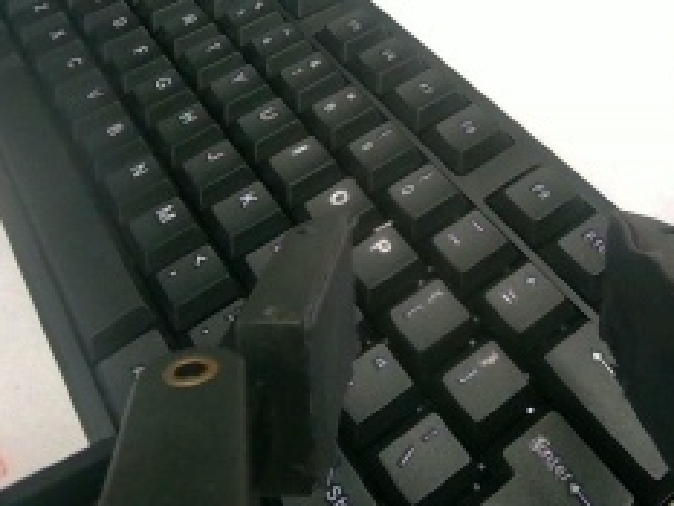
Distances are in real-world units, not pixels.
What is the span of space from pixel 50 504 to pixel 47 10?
0.206 meters

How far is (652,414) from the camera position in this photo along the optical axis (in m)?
0.080

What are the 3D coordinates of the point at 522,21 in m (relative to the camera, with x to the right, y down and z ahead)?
(0.067, -0.084, 0.219)

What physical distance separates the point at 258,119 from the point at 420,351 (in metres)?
0.083

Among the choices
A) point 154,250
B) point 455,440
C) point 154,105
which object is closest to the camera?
point 455,440

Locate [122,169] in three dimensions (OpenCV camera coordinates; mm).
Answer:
(-56, -23, 178)

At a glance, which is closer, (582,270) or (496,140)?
(582,270)

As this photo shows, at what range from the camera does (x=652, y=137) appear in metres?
0.181

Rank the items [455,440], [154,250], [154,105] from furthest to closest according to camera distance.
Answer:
[154,105] → [154,250] → [455,440]

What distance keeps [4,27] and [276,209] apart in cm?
13.4

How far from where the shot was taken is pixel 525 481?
0.114m

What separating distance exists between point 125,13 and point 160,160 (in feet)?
0.218

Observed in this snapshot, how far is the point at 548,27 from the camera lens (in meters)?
0.215

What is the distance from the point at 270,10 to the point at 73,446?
0.139 meters

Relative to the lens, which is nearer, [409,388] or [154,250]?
[409,388]

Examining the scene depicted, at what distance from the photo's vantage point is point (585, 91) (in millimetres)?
195

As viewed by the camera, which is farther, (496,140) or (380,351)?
(496,140)

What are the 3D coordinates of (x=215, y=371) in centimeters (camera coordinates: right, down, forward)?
(-1.3, 1.3, 7.0)

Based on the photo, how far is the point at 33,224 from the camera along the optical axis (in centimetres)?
17.6

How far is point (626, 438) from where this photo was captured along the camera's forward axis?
11.4 cm

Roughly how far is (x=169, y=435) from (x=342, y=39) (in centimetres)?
15.5

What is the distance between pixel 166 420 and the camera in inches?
2.51

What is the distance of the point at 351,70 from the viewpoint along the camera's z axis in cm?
19.0
